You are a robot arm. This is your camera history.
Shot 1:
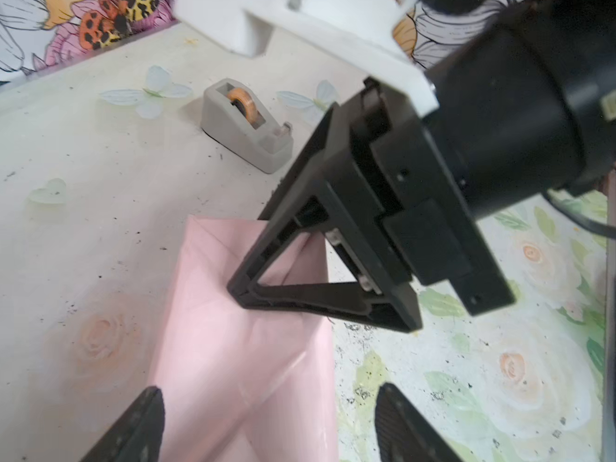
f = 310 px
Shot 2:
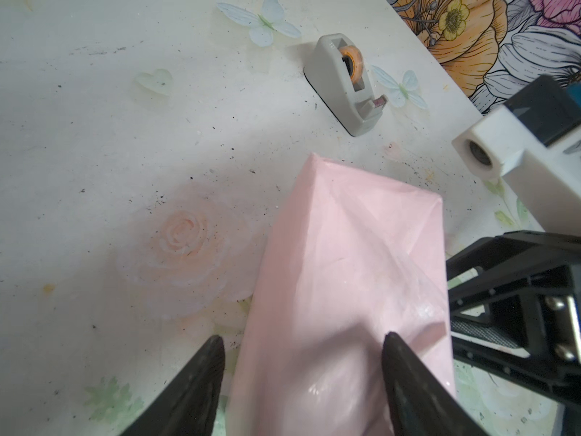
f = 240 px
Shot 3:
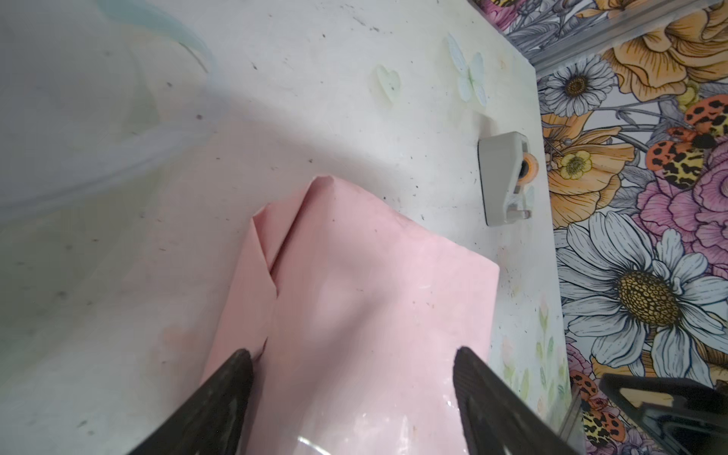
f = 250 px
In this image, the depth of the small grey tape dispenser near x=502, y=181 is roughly 34 centimeters.
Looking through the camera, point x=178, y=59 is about 14 centimeters away.
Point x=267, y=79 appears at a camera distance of 17 centimeters.
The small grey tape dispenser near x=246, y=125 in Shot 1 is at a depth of 36 centimeters.
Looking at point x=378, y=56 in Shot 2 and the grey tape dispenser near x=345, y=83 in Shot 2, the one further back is point x=378, y=56 in Shot 2.
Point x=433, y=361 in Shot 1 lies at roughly 30 centimeters from the camera.
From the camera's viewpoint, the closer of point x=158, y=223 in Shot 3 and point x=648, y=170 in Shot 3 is point x=158, y=223 in Shot 3.
